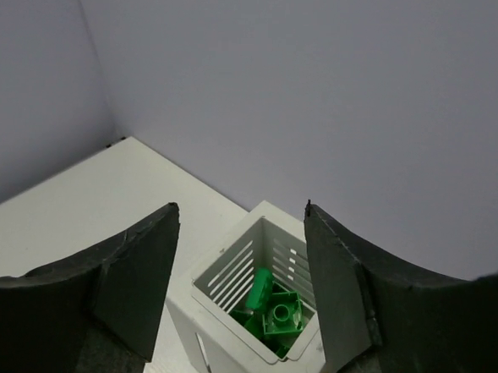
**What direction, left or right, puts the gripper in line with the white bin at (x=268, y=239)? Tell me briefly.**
Right.

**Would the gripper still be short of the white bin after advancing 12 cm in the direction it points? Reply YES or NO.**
NO

